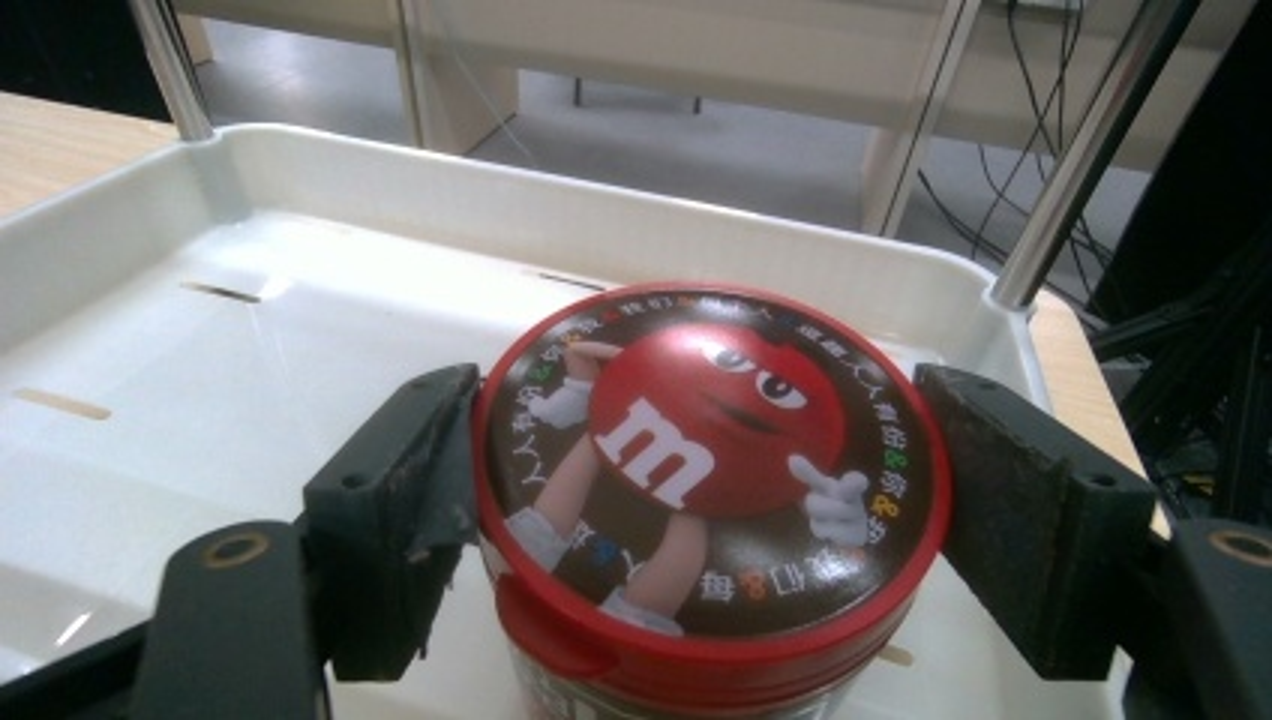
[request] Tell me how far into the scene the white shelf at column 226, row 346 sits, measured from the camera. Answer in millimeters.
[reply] 223
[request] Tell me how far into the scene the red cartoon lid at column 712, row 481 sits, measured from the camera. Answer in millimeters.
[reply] 76
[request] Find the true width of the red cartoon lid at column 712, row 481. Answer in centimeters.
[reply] 5.7
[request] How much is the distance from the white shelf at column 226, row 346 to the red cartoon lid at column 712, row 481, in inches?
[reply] 8.3
